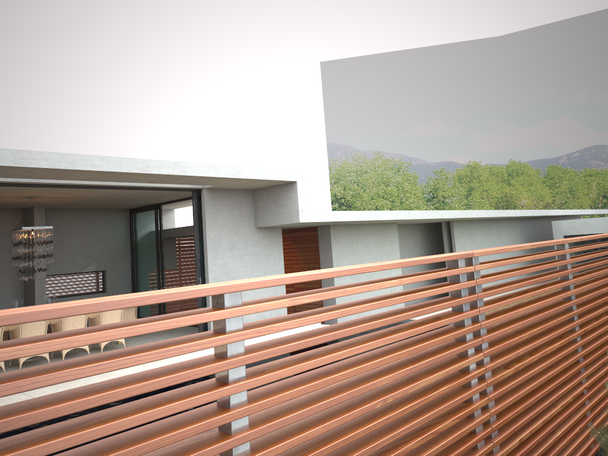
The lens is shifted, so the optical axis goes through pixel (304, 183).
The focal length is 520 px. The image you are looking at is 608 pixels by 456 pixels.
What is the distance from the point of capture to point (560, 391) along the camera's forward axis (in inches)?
155

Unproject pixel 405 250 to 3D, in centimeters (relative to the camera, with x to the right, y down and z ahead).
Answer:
(381, 250, 1975)

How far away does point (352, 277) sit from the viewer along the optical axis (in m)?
15.0

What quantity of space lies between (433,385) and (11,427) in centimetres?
214

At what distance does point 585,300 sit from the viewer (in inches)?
181

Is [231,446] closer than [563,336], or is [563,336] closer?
[231,446]

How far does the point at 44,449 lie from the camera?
1.36 metres

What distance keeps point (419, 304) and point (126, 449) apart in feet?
5.93

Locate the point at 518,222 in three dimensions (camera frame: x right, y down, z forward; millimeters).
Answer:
(9810, 1760, 24047)

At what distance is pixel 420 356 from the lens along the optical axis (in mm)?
2783

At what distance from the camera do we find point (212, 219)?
11.7m

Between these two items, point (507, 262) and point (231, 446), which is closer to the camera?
point (231, 446)

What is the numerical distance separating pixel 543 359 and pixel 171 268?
13.8 meters

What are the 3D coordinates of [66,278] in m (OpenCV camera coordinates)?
(-6.38, 2.55, 14.11)

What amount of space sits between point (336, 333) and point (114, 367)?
0.99m

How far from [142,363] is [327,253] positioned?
13162 millimetres

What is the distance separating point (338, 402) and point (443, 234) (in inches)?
728

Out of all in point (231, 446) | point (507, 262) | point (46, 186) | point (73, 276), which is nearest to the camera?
point (231, 446)

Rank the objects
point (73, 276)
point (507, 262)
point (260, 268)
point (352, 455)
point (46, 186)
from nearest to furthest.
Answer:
point (352, 455) < point (507, 262) < point (46, 186) < point (260, 268) < point (73, 276)

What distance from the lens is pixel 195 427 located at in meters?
1.68

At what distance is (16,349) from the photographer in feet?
4.40

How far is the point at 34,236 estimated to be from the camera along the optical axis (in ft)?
35.3

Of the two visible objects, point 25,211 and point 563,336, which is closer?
point 563,336
